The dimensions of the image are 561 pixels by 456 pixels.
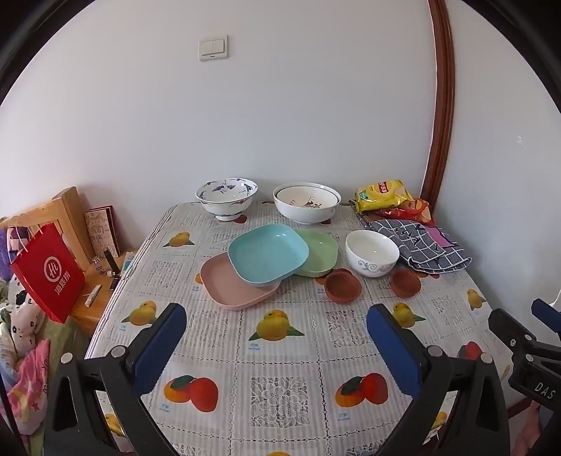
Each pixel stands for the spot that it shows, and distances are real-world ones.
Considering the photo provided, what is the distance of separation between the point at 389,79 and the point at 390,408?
0.864m

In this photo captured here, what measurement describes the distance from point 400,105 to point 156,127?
833mm

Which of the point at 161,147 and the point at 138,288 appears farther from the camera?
the point at 161,147

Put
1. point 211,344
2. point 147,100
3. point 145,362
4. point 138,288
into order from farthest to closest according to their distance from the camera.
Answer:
1. point 147,100
2. point 138,288
3. point 211,344
4. point 145,362

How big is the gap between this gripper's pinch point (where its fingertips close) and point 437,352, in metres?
0.096

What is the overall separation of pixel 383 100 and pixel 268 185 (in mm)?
504

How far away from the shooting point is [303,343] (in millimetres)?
311

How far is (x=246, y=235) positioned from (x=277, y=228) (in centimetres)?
6.8

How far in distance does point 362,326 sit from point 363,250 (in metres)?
0.195

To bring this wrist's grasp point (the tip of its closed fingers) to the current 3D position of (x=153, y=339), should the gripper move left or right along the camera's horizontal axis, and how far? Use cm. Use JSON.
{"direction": "left", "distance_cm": 5.1}

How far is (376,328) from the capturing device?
3.85 inches

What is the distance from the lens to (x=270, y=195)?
0.720 m

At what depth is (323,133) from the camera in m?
0.613

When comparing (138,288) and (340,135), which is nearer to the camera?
(138,288)

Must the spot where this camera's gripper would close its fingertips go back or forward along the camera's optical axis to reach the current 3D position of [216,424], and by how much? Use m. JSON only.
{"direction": "forward", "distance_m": 0.069}

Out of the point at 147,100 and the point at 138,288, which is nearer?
the point at 138,288

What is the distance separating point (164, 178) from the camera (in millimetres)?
656

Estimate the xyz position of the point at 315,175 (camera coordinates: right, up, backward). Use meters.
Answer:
(0.129, 0.228, -0.691)

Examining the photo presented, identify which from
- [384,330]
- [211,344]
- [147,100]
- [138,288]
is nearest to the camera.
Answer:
[384,330]

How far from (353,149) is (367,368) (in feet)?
2.098

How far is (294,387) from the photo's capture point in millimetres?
251

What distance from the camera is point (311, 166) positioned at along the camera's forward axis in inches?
26.48

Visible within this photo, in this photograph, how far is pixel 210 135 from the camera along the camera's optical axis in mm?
595

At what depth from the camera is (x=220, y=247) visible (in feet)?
1.652

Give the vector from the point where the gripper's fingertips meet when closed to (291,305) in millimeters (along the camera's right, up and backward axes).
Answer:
(26, -75, -243)

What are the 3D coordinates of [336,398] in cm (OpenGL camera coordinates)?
(8.2, -21.4, -23.4)

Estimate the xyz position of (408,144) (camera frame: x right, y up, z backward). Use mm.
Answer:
(483, 366, -626)
